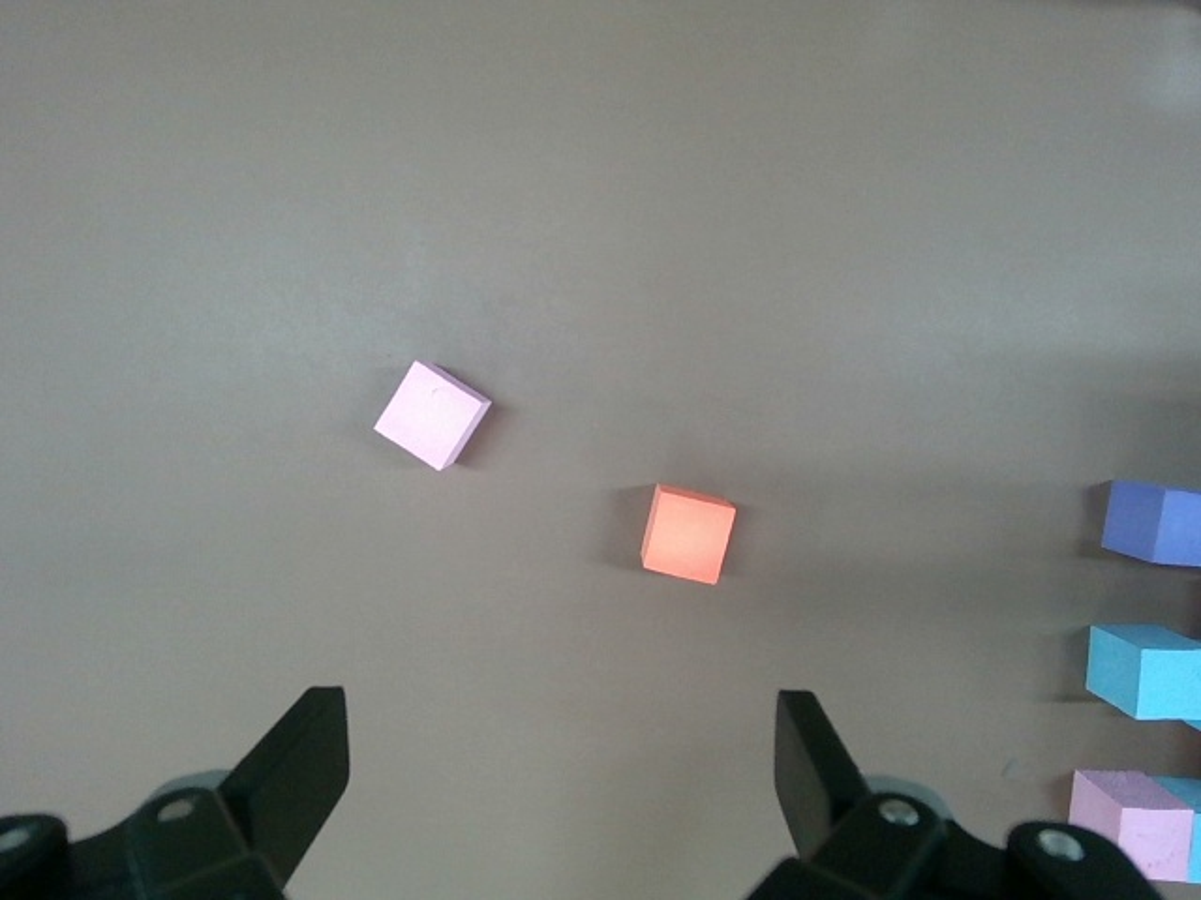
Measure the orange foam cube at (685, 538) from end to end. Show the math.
True size ≈ 6.6 cm
Endpoints: (677, 576), (696, 494)
Size in pixels = √((696 - 677)² + (576 - 494)²) = 84 px
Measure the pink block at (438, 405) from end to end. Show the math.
True size ≈ 6.5 cm
Endpoints: (410, 450), (455, 379)
Size in pixels = √((455 - 410)² + (450 - 379)²) = 84 px
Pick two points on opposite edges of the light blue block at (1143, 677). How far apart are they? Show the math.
True size ≈ 8.0 cm
Endpoints: (1143, 625), (1143, 719)
Size in pixels = 719 - 625 = 94 px
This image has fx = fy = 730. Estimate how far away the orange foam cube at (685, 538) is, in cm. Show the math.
Distance from the camera = focal length · true size / size in pixels = 730 · 6.6 / 84 = 57.4 cm
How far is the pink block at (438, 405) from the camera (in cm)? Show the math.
Distance from the camera = focal length · true size / size in pixels = 730 · 6.5 / 84 = 56.5 cm
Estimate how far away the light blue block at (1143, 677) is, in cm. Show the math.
Distance from the camera = focal length · true size / size in pixels = 730 · 8.0 / 94 = 62.1 cm
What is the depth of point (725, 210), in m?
0.601
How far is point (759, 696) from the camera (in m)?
0.639
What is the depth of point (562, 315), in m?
0.607
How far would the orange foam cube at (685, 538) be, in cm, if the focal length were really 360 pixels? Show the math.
Distance from the camera = focal length · true size / size in pixels = 360 · 6.6 / 84 = 28.3 cm
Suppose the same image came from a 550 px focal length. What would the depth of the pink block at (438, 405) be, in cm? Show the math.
Distance from the camera = focal length · true size / size in pixels = 550 · 6.5 / 84 = 42.6 cm
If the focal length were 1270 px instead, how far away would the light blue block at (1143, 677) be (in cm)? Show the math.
Distance from the camera = focal length · true size / size in pixels = 1270 · 8.0 / 94 = 108.1 cm
